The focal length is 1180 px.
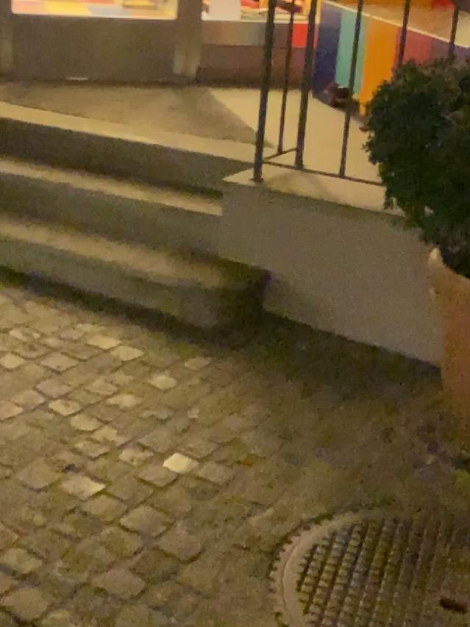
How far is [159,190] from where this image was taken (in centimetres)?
419

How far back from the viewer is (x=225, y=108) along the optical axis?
4.92m

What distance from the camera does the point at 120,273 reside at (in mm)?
3820

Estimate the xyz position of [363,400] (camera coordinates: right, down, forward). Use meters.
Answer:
(0.35, 0.24, 3.31)

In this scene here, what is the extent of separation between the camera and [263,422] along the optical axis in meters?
3.11

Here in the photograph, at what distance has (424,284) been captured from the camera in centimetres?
295

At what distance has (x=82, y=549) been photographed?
8.14 feet

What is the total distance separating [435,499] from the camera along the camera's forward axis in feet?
9.27

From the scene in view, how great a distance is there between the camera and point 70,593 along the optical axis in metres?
2.33

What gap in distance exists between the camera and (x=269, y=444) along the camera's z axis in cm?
300

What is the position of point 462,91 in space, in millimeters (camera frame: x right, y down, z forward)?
(531, -519, 2754)
